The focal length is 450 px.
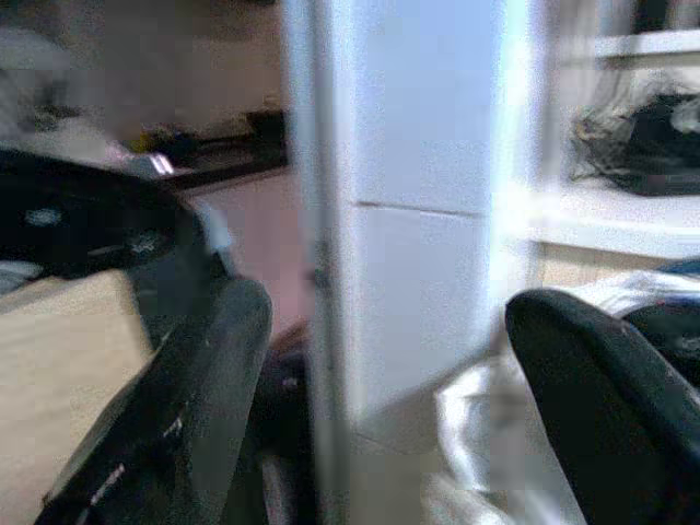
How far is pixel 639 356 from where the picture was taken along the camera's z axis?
0.224 ft

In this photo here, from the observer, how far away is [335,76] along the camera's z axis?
37.8 centimetres

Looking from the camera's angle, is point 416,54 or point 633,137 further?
point 633,137

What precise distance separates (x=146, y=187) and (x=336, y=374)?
0.279 m

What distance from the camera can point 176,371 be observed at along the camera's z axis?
0.065 m

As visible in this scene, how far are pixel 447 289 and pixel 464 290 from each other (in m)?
0.015

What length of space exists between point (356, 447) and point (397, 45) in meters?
0.444

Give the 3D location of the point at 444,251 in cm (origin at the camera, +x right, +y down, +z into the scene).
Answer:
(7.9, -1.2, 39.5)

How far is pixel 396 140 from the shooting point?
14.98 inches

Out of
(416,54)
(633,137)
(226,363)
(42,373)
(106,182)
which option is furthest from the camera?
(633,137)

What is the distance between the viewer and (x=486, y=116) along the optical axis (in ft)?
1.114

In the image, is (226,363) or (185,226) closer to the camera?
(226,363)

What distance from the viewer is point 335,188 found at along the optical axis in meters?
0.419

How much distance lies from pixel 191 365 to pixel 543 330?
6.6 centimetres

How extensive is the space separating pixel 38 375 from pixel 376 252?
0.279 metres

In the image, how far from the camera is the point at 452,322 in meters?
0.417

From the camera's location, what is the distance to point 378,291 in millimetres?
446

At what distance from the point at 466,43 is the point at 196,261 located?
277mm

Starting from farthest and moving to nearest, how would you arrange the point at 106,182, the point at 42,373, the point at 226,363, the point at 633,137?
the point at 633,137 → the point at 106,182 → the point at 42,373 → the point at 226,363

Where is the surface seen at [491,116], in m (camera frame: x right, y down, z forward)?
(0.104, -0.113, 0.338)

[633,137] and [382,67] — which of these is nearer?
[382,67]

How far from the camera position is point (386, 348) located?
1.533ft

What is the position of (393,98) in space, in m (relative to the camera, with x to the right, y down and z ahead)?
(0.032, -0.137, 0.369)
